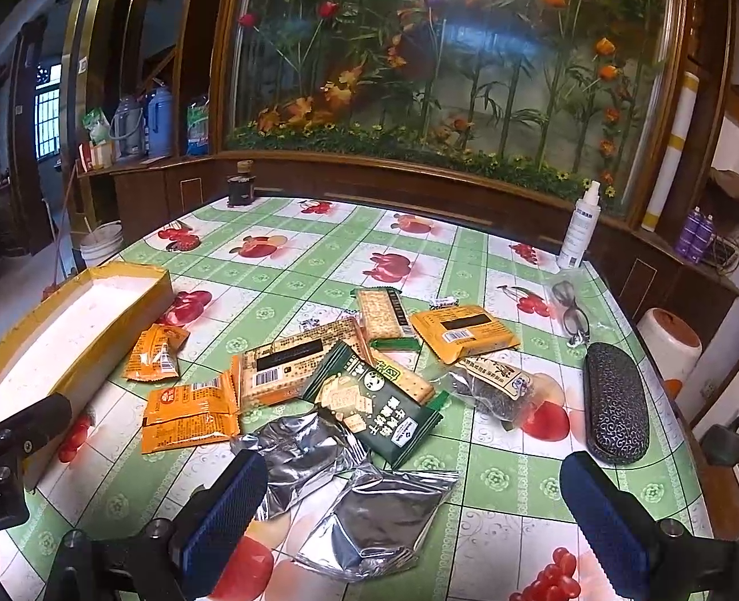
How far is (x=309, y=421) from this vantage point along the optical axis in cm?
23.5

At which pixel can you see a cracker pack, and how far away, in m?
(289,367), 0.274 m

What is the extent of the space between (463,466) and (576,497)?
0.173 m

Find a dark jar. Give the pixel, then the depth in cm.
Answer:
(240, 184), 68.2 cm

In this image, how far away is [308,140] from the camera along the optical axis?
4.390ft

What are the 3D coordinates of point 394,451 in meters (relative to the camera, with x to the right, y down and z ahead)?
(0.016, 0.105, 0.229)

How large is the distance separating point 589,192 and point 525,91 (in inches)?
34.30

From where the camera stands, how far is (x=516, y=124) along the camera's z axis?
115.6 centimetres

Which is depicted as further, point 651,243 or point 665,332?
point 651,243

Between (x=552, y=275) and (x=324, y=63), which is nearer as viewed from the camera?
(x=552, y=275)

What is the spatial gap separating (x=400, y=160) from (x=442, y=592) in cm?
135.8

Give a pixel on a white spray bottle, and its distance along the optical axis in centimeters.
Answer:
(577, 229), 52.6 centimeters

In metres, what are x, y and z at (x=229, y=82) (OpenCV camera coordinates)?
(-0.650, -0.997, 1.278)

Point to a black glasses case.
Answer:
(615, 404)

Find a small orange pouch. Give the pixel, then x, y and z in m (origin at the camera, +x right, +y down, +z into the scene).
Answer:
(155,352), at (-0.204, 0.041, 0.288)

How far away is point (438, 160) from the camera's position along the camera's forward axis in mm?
1274

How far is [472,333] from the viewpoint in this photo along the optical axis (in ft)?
1.126

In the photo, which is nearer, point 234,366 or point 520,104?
point 234,366

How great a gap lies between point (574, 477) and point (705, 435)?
1.453m

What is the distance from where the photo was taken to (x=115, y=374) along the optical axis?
0.933 feet

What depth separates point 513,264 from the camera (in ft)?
1.825

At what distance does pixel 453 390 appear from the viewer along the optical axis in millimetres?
277

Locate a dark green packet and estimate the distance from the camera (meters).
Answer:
(380, 410), 0.241 meters
